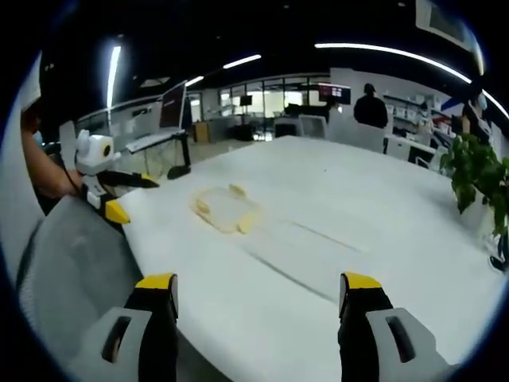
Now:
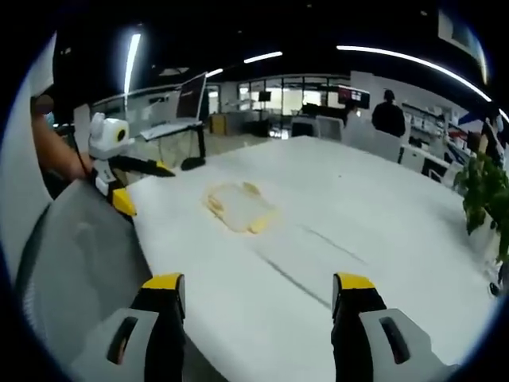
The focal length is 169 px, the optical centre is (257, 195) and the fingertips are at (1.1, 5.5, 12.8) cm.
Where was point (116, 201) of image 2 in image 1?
[109, 212]
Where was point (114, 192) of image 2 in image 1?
[107, 204]
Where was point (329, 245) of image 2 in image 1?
[320, 238]
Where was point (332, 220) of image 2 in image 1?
[321, 214]
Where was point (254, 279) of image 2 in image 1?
[247, 277]
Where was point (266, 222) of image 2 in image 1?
[254, 221]
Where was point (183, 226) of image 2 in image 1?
[173, 231]
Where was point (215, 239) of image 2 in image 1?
[205, 242]
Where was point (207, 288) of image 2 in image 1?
[199, 288]
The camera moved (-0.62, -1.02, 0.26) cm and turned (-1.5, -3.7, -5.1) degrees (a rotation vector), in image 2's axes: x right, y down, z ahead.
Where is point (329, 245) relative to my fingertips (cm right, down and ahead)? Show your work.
Same point in image 1: (320, 238)
Lens distortion: small
Without the rotation = (320, 238) rotated by (1.5, 3.7, 5.1) degrees = (328, 240)
Disparity in y = 240 - 245 = -5 px, too small to triangulate
Estimated depth ≈ 27.2 cm
Right of the camera ≈ 12.9 cm
Down from the camera ≈ 8.9 cm
Offset = (right, down, depth) - fingertips = (12.9, 8.9, 27.2) - (1.1, 5.5, 12.8) = (11.8, 3.4, 14.4) cm
If I closed now, would that point be between the fingertips? no
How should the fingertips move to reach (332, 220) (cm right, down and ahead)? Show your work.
Same point in image 1: (321, 214)
Lens distortion: small
Without the rotation = (321, 214) rotated by (1.5, 3.7, 5.1) degrees = (332, 216)
Disparity in y = 216 - 220 = -4 px, too small to triangulate
Estimated depth ≈ 33.0 cm
Right of the camera ≈ 16.0 cm
Down from the camera ≈ 5.3 cm
Offset = (right, down, depth) - fingertips = (16.0, 5.3, 33.0) - (1.1, 5.5, 12.8) = (14.9, -0.2, 20.2) cm
If I closed now, would that point be between the fingertips? no
